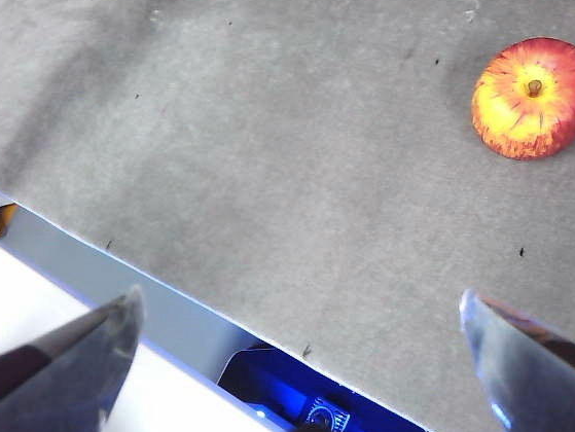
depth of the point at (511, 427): 11 cm
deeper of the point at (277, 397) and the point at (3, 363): The point at (277, 397)
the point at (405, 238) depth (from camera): 33 cm
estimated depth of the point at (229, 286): 38 cm
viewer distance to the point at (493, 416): 28 cm
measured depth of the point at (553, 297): 29 cm
